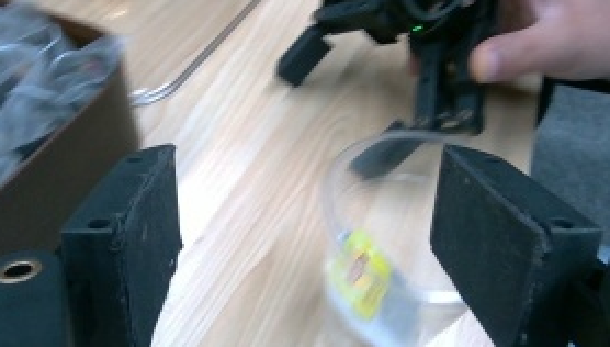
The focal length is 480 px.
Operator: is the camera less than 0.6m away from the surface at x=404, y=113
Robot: yes
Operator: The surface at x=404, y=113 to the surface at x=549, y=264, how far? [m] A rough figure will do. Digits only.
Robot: 0.26
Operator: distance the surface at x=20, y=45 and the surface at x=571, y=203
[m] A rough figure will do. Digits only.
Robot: 1.20
